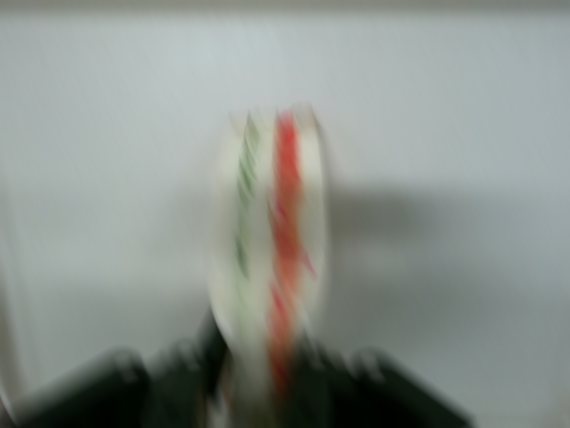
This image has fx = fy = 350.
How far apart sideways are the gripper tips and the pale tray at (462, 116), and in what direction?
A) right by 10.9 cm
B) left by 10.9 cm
A
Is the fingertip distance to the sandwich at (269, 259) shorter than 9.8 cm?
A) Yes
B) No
A
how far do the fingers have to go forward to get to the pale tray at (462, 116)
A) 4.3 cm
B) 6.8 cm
A
